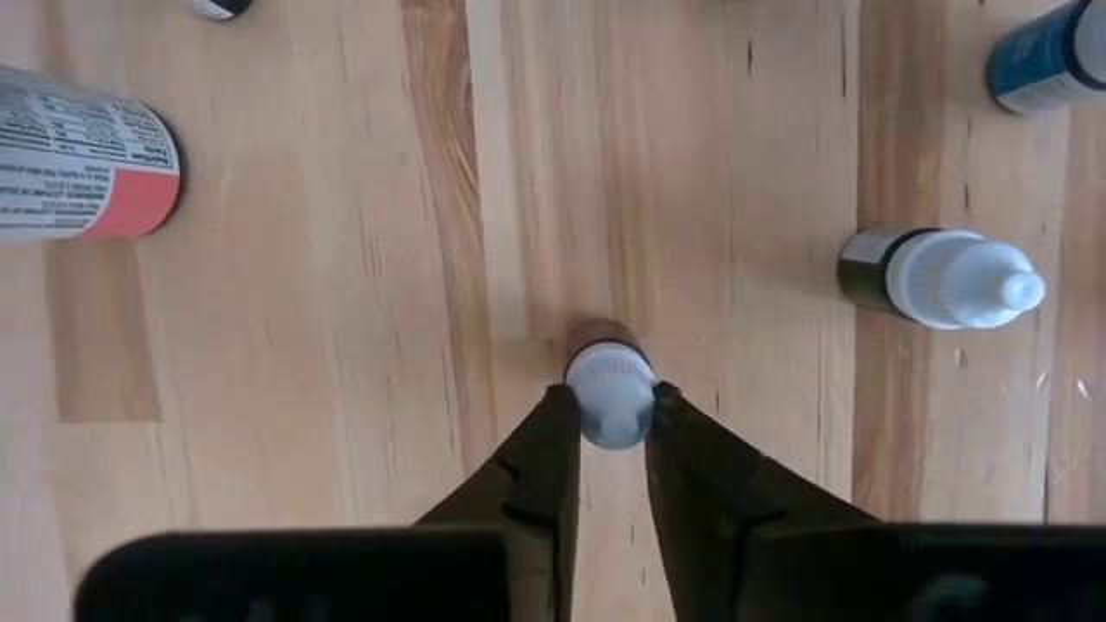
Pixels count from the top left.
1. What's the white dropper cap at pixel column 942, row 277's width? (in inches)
around 0.6 in
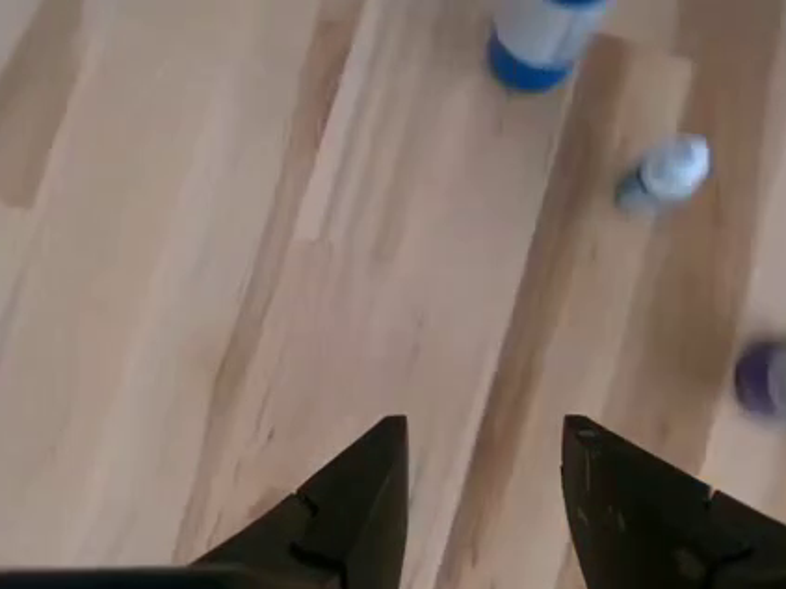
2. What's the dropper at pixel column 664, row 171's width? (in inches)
around 0.8 in
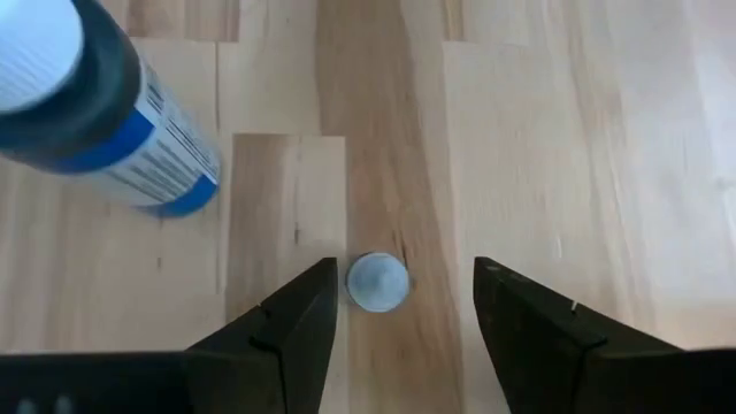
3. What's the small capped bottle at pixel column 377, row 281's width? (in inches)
around 0.9 in
